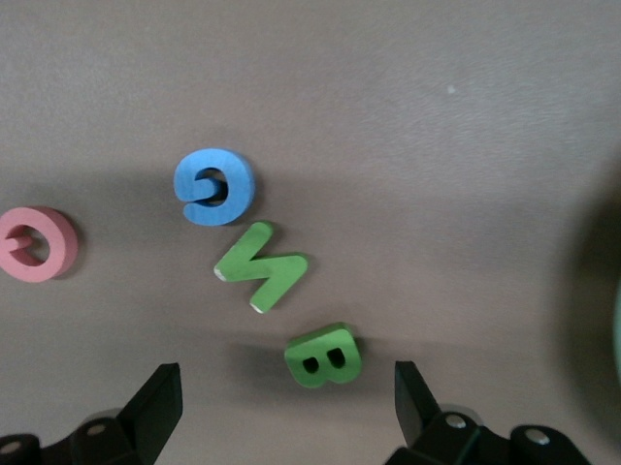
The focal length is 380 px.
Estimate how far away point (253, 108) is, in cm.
15.2
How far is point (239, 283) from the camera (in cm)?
16.6
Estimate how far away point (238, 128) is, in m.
0.154
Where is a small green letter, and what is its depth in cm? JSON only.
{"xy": [322, 356], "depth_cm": 16.4}
